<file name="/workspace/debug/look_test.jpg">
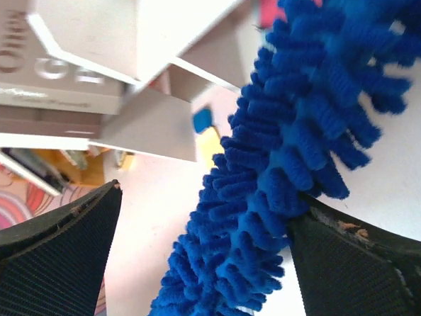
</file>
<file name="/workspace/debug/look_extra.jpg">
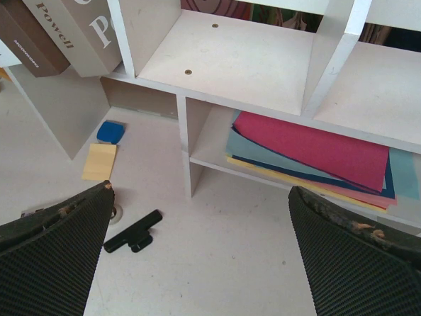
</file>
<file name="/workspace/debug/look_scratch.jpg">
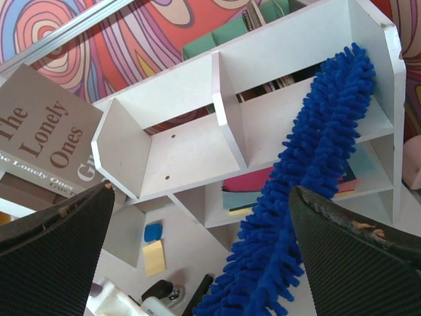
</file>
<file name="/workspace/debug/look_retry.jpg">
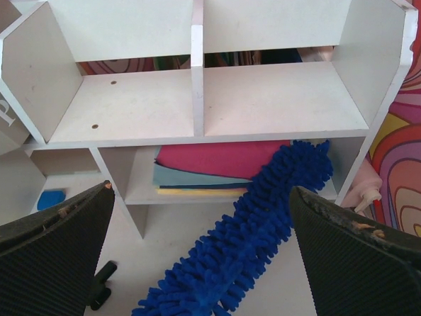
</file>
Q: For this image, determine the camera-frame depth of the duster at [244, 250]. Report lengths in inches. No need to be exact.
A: 13
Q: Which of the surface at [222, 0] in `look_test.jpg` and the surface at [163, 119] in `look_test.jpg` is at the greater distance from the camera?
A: surface at [163, 119] in `look_test.jpg`
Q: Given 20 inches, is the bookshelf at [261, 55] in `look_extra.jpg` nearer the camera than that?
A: yes
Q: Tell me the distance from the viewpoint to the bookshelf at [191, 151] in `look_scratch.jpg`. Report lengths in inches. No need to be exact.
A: 18
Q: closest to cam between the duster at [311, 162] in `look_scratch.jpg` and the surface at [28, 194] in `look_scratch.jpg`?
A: duster at [311, 162] in `look_scratch.jpg`
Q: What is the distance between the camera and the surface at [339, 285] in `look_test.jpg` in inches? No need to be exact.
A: 3
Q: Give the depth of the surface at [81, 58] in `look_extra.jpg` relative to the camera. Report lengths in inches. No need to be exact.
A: 11
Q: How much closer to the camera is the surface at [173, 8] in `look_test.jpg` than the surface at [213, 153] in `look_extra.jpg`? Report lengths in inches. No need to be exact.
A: 4
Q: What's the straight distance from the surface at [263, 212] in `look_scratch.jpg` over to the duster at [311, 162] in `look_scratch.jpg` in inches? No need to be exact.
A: 3
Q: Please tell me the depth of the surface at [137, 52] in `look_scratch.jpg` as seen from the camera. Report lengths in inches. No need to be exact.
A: 28
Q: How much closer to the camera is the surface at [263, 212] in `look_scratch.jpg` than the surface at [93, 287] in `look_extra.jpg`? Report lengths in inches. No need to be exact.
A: 4
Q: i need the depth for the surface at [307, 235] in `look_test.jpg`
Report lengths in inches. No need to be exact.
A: 4
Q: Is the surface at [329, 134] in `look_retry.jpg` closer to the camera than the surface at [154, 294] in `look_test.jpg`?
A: yes
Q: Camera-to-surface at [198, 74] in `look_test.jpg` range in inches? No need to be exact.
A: 13
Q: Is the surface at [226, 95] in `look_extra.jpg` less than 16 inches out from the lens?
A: yes
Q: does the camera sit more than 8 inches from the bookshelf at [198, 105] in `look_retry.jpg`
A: yes
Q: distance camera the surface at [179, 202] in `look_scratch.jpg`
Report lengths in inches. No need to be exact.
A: 18
